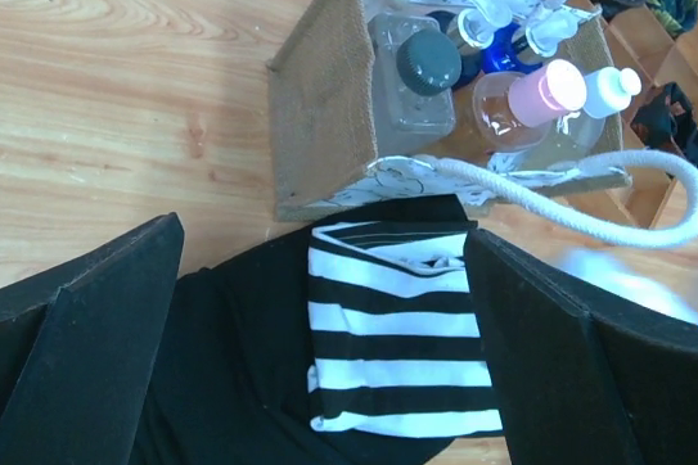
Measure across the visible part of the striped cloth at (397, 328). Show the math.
True span ~ 16.5 cm
Opposite edges: (388, 217), (407, 438)
Apparent span = sqrt((407 - 388)**2 + (438 - 217)**2) = 222 px
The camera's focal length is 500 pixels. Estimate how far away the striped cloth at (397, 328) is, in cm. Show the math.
Distance from the camera = focal length * true span / apparent span = 500 * 16.5 / 222 = 37.2 cm
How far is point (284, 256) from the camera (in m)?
0.38
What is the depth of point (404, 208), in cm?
41.6
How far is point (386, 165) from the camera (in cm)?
27.9
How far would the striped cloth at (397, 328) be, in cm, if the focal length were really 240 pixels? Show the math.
Distance from the camera = focal length * true span / apparent span = 240 * 16.5 / 222 = 17.8 cm
